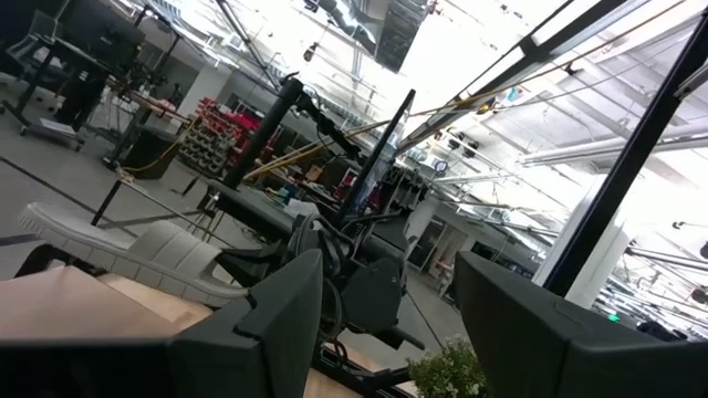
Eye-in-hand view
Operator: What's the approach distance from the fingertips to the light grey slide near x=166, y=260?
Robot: Along the gripper's pointing direction, the light grey slide near x=166, y=260 lies ahead of the fingertips by 239 millimeters.
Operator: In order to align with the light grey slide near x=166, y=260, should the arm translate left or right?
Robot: From the hand's current position, the light grey slide near x=166, y=260 is to the left.
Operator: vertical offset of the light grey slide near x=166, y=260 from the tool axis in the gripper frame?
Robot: The TCP, moving up or down in gripper coordinates to center on the light grey slide near x=166, y=260, needs to go 133 millimeters down.
